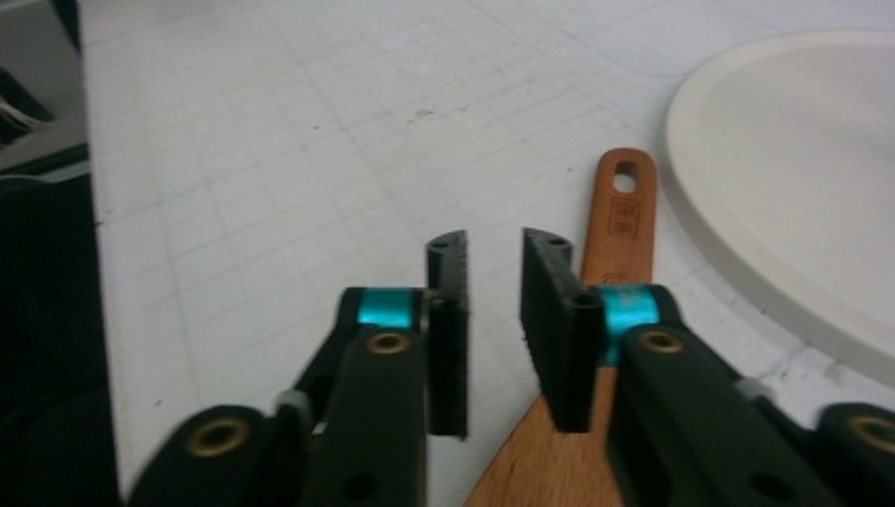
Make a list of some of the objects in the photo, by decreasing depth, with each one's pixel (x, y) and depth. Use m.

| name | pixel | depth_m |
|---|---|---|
| white plate | [782, 148] | 0.188 |
| wooden spatula | [543, 465] | 0.125 |

